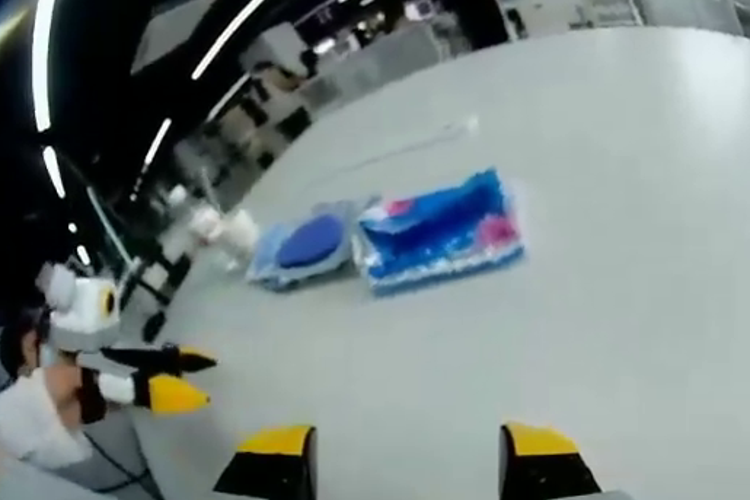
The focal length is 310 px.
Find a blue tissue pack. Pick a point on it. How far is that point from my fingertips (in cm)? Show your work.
Where the fingertips would meet: at (425, 414), depth ≈ 12.8 cm
Blue tissue pack: at (452, 232), depth ≈ 23.8 cm
Ahead = object depth - fingertip depth = 23.8 - 12.8 = 11.0 cm
Right of the fingertips ≈ 3.0 cm
Down from the fingertips ≈ -9.9 cm
Total distance = √(ahead² + right² + down²) = √(11.0² + 3.0² + (-9.9)²) = 15.1 cm
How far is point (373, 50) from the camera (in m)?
0.87
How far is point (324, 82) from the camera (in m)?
2.32
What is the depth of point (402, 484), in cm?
14.9
